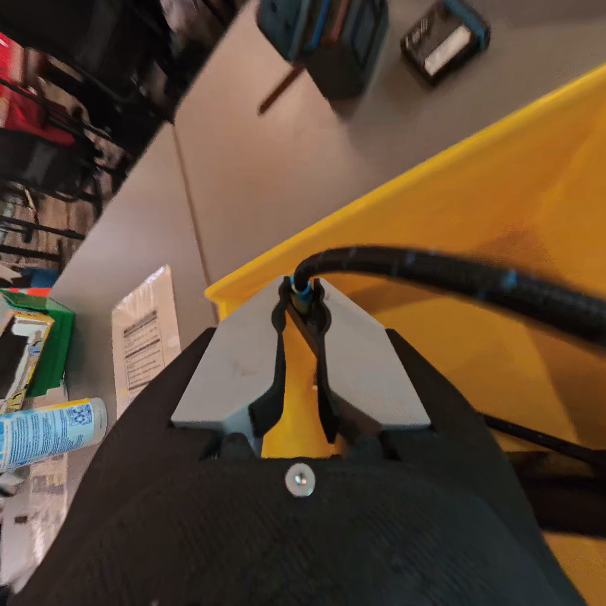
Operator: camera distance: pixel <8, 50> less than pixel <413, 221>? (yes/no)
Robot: no
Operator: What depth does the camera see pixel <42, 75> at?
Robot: 169.9 centimetres
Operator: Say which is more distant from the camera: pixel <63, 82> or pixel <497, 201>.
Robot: pixel <63, 82>
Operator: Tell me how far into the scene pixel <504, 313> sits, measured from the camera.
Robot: 16.8 centimetres
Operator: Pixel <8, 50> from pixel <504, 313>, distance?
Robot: 302.3 centimetres
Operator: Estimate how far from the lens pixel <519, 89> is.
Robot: 17.2 centimetres
